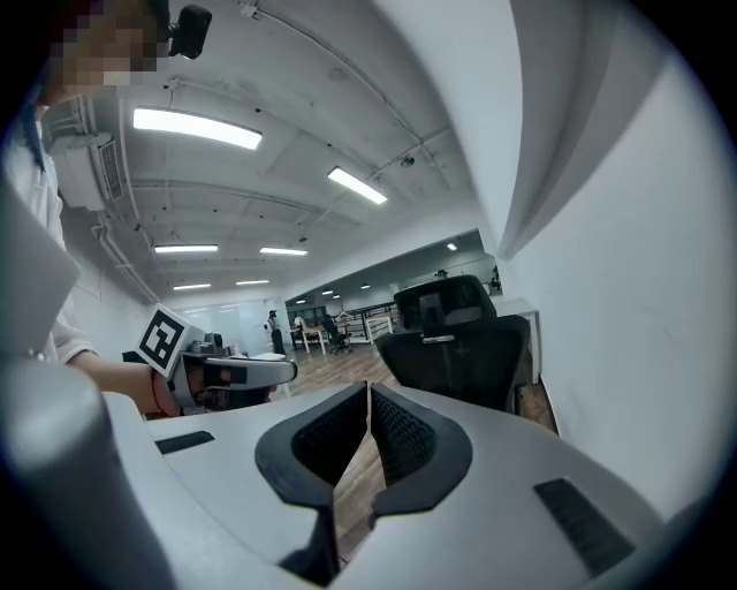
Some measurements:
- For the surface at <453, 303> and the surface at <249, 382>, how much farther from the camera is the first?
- 1.1 ft
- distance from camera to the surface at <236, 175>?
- 6.8 ft
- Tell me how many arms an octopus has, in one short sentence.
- An octopus has eight arms.
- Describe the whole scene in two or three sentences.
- A wide fisheye view shows a large indoor workspace with white walls, wood-look flooring and long bright ceiling lights. A gripper with black fingers fills the foreground, and a black mesh-backed chair stands just beyond it near the right-hand wall. On the left, a person in a white top has a grey device with a black-and-white marker at their hand, and more furniture is visible in the distance.
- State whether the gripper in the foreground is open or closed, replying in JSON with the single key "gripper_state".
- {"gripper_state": "closed"}
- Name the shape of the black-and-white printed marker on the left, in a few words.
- A flat square
